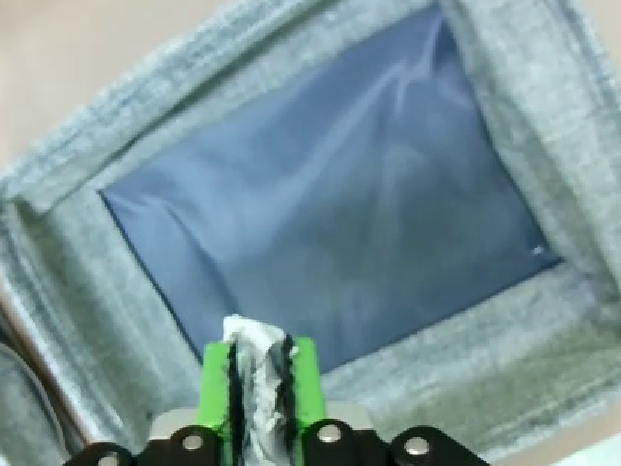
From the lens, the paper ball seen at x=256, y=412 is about 5 inches away.
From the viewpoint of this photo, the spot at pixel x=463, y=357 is 12 inches away.
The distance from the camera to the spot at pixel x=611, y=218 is 9 inches.
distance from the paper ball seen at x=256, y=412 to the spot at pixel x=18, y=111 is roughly 10 inches
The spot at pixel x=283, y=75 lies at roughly 11 inches from the camera.
